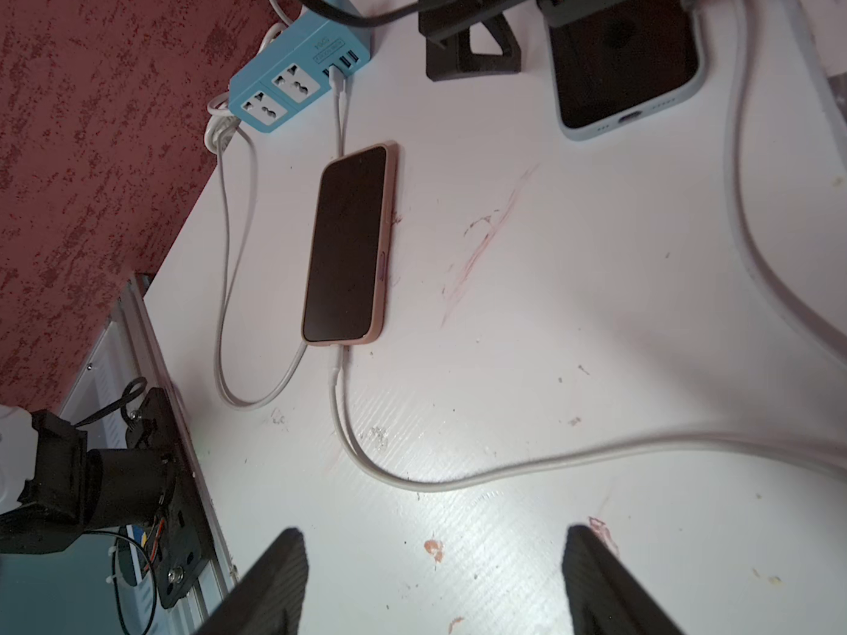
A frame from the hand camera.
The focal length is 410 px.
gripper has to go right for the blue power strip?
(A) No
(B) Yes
A
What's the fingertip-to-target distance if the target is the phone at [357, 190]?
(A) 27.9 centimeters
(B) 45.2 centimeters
A
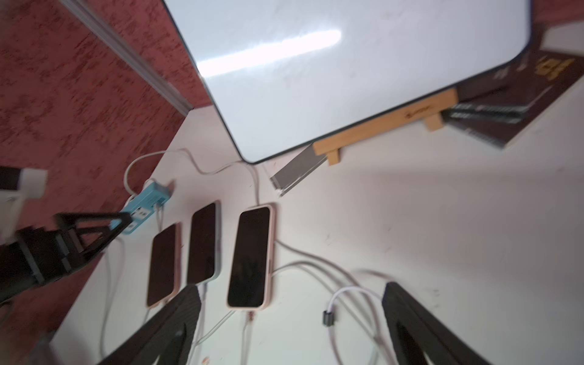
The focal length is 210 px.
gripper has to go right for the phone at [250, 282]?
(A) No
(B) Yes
A
